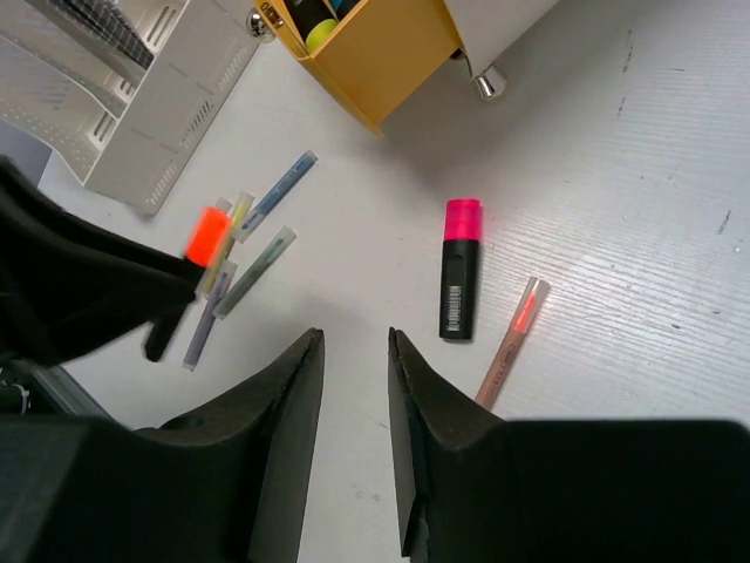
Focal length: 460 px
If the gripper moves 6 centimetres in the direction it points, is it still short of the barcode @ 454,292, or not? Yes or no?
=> Yes.
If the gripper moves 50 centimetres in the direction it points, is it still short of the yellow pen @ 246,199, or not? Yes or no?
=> No.
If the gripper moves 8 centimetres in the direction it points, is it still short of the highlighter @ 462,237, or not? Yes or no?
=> Yes.
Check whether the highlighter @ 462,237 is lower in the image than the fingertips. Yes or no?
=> No.
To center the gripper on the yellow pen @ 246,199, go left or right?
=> left
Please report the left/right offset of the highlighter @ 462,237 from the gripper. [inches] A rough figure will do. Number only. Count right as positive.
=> 3
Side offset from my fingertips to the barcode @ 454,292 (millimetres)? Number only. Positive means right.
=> 63
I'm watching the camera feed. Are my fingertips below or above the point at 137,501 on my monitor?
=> Above.
